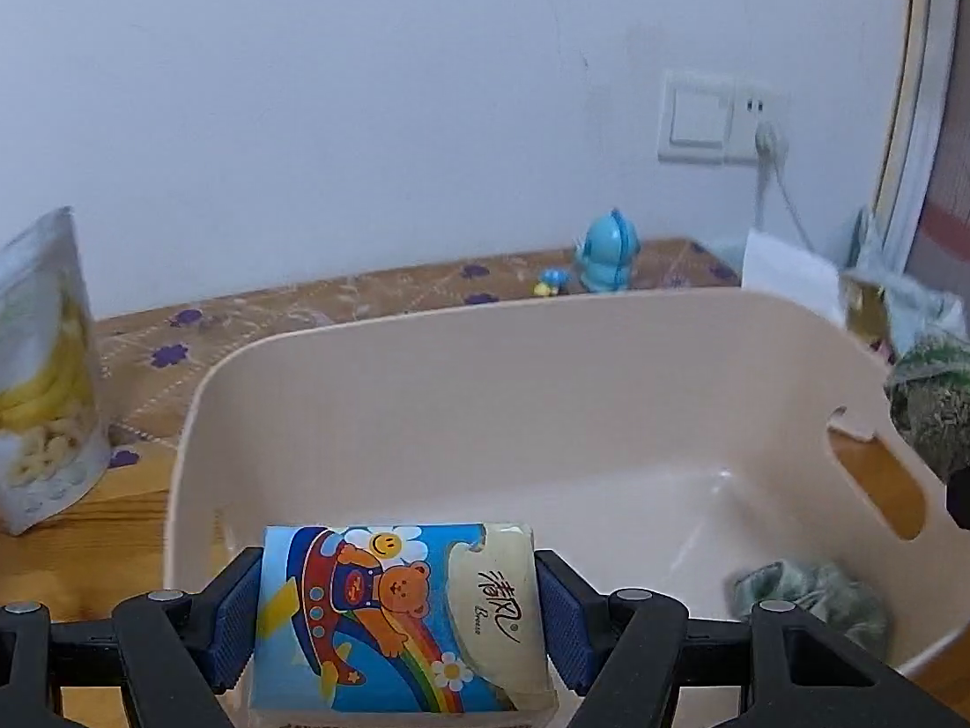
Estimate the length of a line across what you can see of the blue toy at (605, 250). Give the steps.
Physical size ≈ 4.5 cm
Edge pixels: (581, 243), (633, 259)
Size in pixels = √((633 − 581)² + (259 − 243)²) = 54 px
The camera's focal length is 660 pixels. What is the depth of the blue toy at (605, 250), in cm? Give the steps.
Distance from the camera = focal length × physical size / size in pixels = 660 × 4.5 / 54 = 55.0 cm
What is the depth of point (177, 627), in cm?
9.9
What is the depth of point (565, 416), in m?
0.322
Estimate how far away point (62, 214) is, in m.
0.320
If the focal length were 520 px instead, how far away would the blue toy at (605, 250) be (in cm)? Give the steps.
Distance from the camera = focal length × physical size / size in pixels = 520 × 4.5 / 54 = 43.3 cm
